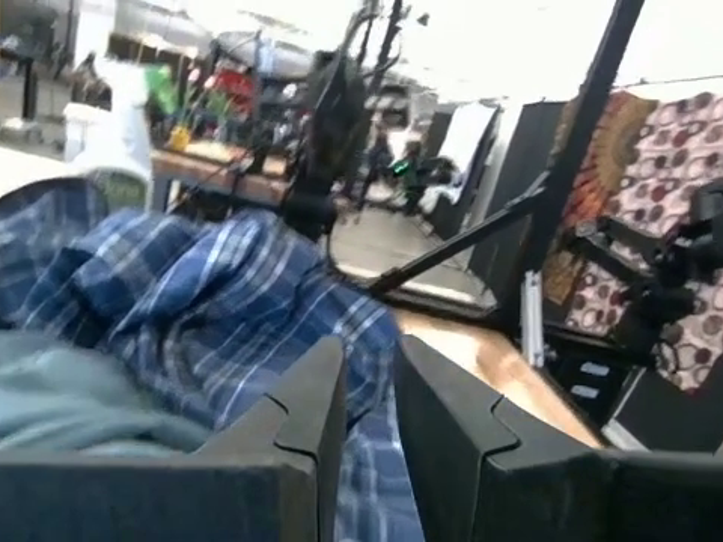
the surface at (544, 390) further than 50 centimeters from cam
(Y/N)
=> Y
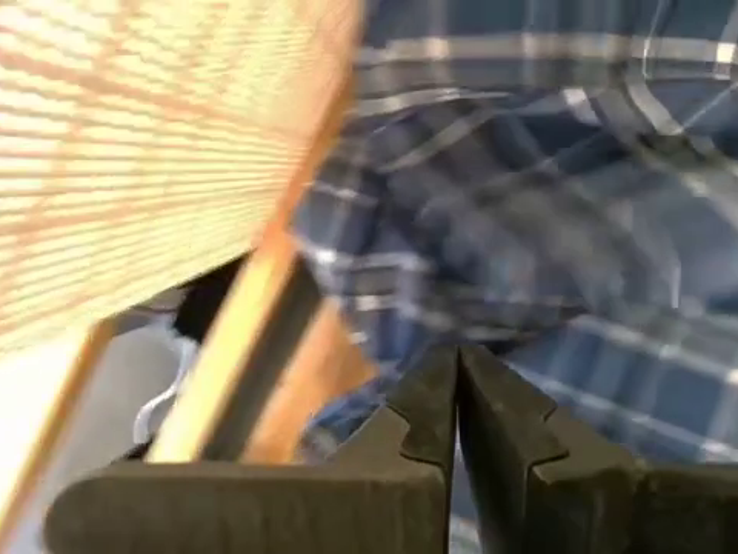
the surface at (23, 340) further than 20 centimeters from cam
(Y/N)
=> N
